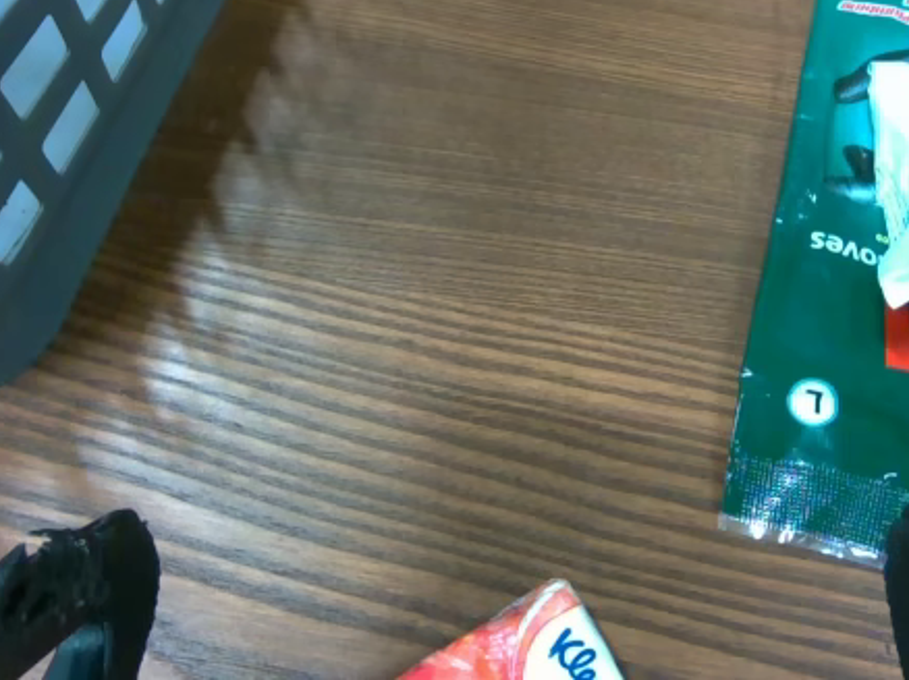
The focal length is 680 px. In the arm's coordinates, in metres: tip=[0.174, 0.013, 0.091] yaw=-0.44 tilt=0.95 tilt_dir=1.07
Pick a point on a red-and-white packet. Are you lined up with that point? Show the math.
Red-and-white packet: pixel (542, 641)
Where the gripper would land if it went straight down: (499, 604)
Gap right in the image ≈ 0.011 m
Gap up in the image ≈ -0.010 m
Image right, in the arm's axes = (cos(yaw), sin(yaw)) = (cos(-0.44), sin(-0.44)) = (0.905, -0.426)
Image up, in the arm's axes = (-sin(yaw), cos(yaw)) = (0.426, 0.905)
Move = gap right · image right + gap up · image up = 0.011 · (0.905, -0.426) + (-0.010) · (0.426, 0.905) = (0.006, -0.014) m
Target = tip + move = (0.174, 0.013) + (0.006, -0.014) = (0.180, -0.001) m
Distance to move = √(0.006² + (-0.014)²) = 0.015 m
Lined up (within 0.02 m)? 0.015 < 0.02, so yes
